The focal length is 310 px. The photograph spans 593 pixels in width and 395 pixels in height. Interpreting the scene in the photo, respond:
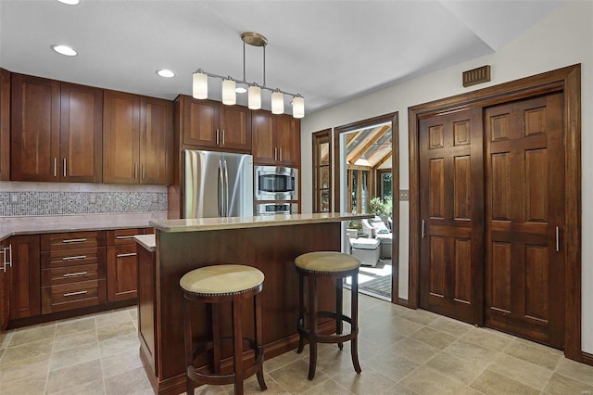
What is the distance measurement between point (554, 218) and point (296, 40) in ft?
8.07

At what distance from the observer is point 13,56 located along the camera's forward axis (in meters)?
2.74

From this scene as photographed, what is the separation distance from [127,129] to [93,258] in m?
1.50

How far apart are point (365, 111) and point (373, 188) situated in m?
6.47

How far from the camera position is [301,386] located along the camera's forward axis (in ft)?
6.51

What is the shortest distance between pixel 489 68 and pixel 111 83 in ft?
12.4

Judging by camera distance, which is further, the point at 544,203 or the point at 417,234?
the point at 417,234

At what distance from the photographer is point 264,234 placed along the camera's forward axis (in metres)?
2.32

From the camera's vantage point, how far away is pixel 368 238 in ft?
19.6

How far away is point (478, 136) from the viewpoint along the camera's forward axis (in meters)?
2.87

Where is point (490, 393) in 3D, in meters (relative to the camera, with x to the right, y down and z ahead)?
(1.18, 1.20, 1.90)

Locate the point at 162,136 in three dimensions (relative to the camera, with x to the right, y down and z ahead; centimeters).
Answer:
(-167, -76, 390)

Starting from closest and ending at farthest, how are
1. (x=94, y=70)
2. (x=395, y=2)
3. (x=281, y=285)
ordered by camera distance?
(x=395, y=2)
(x=281, y=285)
(x=94, y=70)

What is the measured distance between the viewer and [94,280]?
3234mm

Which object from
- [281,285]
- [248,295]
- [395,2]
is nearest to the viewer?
[248,295]

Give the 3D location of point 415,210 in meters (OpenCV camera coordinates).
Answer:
(1.27, 0.13, 3.32)

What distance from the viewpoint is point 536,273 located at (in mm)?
2549

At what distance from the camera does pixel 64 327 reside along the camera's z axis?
2914 millimetres

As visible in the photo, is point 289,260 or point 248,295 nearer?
point 248,295

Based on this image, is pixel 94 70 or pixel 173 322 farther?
pixel 94 70

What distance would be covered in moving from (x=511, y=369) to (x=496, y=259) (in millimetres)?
944

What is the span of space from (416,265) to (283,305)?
1.63 meters

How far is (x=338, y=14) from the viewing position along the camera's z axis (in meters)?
2.16
